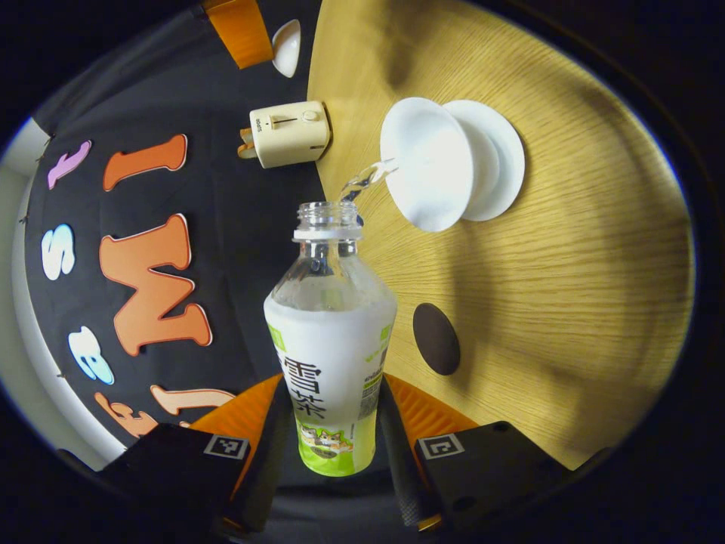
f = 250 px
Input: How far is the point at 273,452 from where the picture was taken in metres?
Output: 0.06
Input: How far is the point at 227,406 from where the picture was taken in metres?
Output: 0.08
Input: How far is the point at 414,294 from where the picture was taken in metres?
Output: 0.29
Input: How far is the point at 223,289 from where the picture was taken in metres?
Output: 0.49
